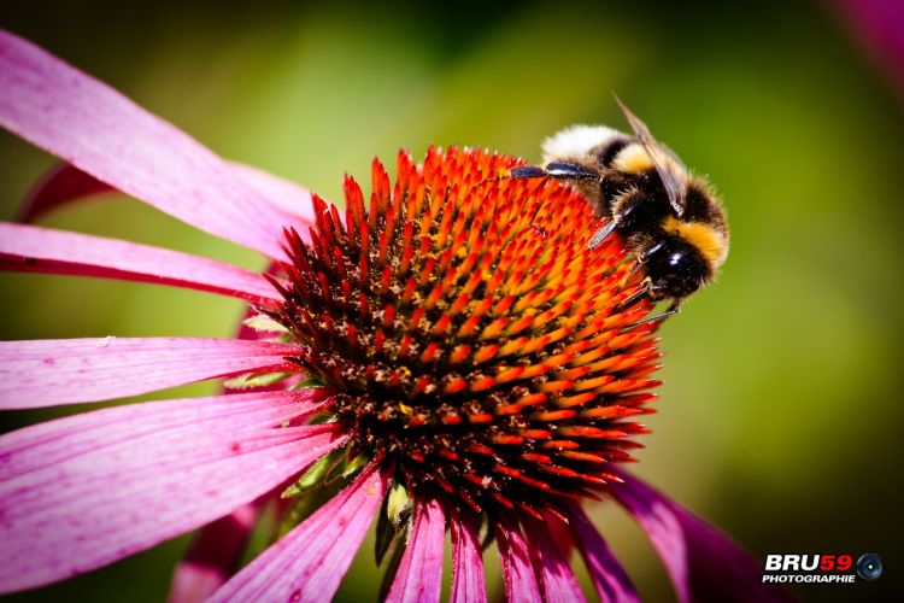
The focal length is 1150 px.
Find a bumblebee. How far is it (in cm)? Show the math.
Position in the image: (643, 204)
Opposite edges: (565, 129), (715, 274)
Apparent size = sqrt((715 - 565)^2 + (274 - 129)^2) = 209 px
True size ≈ 1.5 cm
Depth = focal length * true size / apparent size = 1150 * 1.5 / 209 = 8.3 cm
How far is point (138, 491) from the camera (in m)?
0.065
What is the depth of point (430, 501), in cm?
7.4
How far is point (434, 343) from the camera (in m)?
0.073
